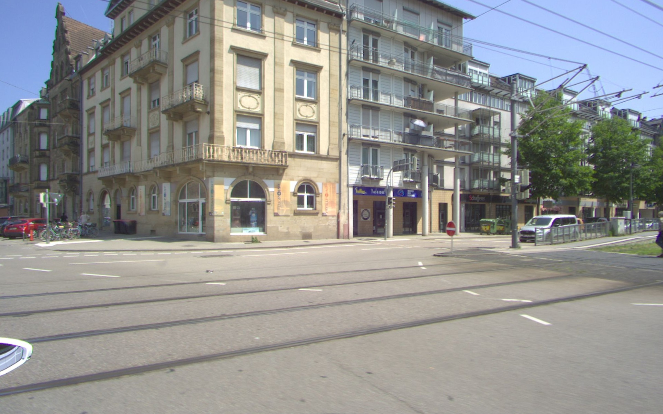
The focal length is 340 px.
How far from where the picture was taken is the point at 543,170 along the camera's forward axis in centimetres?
3181

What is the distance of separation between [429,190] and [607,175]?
2472cm

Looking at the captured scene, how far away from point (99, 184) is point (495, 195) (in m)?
40.6

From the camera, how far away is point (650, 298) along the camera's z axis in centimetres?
652

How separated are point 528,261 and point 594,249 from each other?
7080 millimetres

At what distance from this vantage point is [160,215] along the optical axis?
960 inches

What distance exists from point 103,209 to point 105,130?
295 inches

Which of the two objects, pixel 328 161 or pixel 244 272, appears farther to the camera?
pixel 328 161

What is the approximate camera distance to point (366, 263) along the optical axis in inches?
446

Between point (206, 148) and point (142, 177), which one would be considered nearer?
point (206, 148)

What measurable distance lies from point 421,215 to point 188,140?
2169 cm

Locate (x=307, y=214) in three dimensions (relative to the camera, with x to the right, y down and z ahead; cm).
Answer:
(-166, 6, 2300)

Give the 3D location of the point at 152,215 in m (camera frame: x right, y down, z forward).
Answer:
(-13.27, 0.13, 25.11)

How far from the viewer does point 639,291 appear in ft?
23.8

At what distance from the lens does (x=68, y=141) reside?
3436 centimetres

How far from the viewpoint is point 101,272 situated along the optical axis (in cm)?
927

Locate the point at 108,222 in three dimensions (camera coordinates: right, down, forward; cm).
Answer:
(-2124, 84, 3229)

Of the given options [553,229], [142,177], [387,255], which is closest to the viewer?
[387,255]

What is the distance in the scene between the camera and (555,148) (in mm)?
31483

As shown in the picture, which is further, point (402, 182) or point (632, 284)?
point (402, 182)

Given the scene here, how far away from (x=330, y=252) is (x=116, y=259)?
8.70 meters

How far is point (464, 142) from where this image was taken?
29756mm

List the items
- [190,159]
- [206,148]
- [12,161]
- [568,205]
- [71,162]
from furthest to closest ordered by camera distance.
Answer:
1. [12,161]
2. [568,205]
3. [71,162]
4. [190,159]
5. [206,148]
